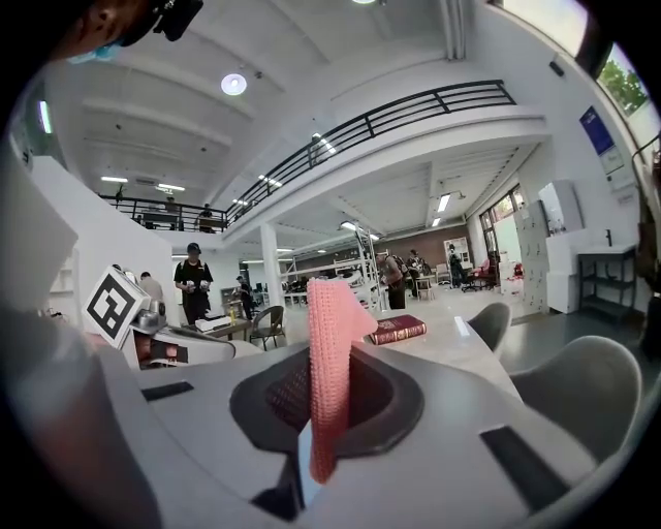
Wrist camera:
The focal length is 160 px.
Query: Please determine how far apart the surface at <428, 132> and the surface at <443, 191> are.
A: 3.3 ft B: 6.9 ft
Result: B
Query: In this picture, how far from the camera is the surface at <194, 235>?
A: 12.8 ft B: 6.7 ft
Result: A
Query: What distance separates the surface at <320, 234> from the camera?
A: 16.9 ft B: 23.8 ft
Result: A
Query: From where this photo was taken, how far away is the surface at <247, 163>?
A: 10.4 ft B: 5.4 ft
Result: A
